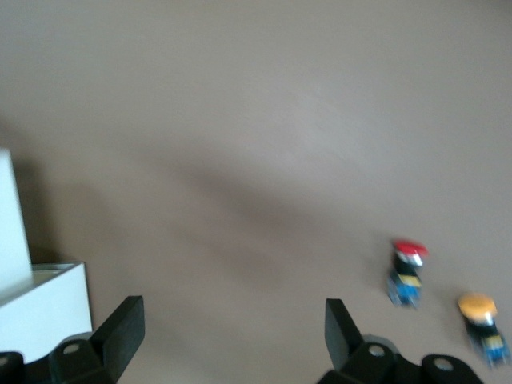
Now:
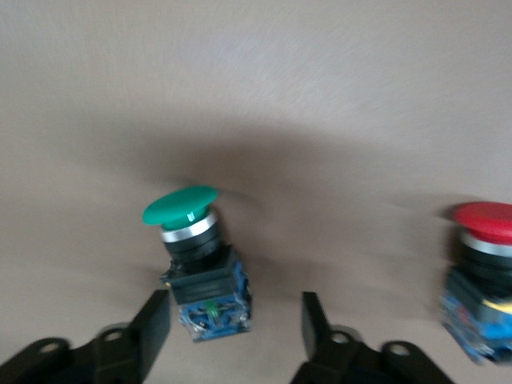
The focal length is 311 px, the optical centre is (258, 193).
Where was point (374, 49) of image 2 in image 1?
[368, 173]
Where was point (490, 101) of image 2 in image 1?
[411, 199]
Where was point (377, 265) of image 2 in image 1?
[359, 260]
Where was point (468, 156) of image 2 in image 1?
[401, 219]
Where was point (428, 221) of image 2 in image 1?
[383, 244]
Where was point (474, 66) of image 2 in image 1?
[405, 185]
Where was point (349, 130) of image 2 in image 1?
[354, 201]
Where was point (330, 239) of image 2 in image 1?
[340, 245]
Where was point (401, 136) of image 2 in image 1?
[375, 207]
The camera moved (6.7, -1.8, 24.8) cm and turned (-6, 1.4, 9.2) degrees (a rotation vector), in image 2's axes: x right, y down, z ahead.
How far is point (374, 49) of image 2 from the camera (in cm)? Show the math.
Match in image 1: (368, 173)
Lens distortion: small
Corrected for the turn = (368, 173) rotated by (6, -1.4, -9.2) degrees = (354, 123)
Disparity in y = 123 - 49 = 74 px
Pixels from centre = 123 - 193 = -70 px
Depth = (focal length * move down - pixels from centre * move ahead) / disparity = (311 * (-1.8) - (-70) * 24.8) / 74 = (-559.8 - (-1736)) / 74 = 1176.2 / 74 = 15.9 cm
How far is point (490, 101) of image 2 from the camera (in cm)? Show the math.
Match in image 1: (411, 199)
Lens distortion: small
Corrected for the turn = (411, 199) rotated by (6, -1.4, -9.2) degrees = (399, 143)
Disparity in x = 399 - 490 = -91 px
Pixels from centre = 399 - 258 = 141 px
Depth = (focal length * move right - pixels from centre * move ahead) / disparity = (311 * 6.7 - 141 * 24.8) / (-91) = (2083.7 - 3496.8) / (-91) = -1413.1 / (-91) = 15.5 cm
